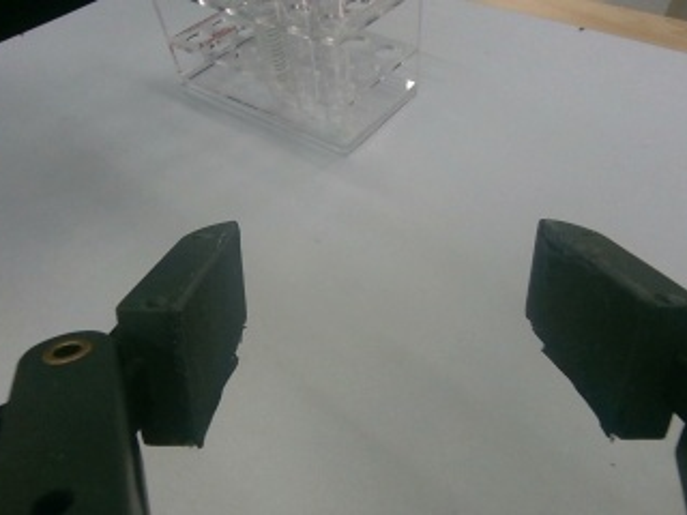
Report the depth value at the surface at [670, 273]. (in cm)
Its depth is about 21.2 cm.
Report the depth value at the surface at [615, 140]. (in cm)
Its depth is about 27.2 cm.
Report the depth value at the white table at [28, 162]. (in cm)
Its depth is about 29.7 cm.
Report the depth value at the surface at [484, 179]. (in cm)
Its depth is about 26.0 cm.
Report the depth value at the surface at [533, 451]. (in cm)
Its depth is about 16.9 cm.
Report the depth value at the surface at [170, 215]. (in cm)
Its depth is about 25.9 cm.
